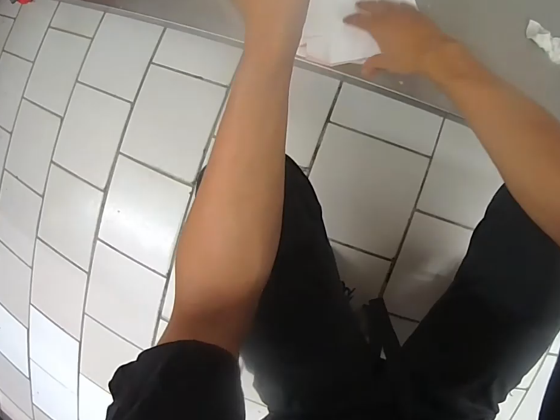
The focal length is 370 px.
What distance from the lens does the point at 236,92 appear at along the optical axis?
0.835 feet

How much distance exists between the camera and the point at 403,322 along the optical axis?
2.157 feet

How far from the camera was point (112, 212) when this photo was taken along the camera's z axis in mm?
771

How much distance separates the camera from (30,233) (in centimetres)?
84.4

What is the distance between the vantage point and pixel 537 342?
0.323 m

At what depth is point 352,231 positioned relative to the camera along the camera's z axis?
0.674 m

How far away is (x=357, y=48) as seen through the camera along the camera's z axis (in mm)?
471

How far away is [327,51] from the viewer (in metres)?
0.471

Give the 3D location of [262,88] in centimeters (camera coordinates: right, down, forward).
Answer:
(-1.4, -8.3, 24.9)

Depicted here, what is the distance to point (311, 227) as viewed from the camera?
1.318 ft
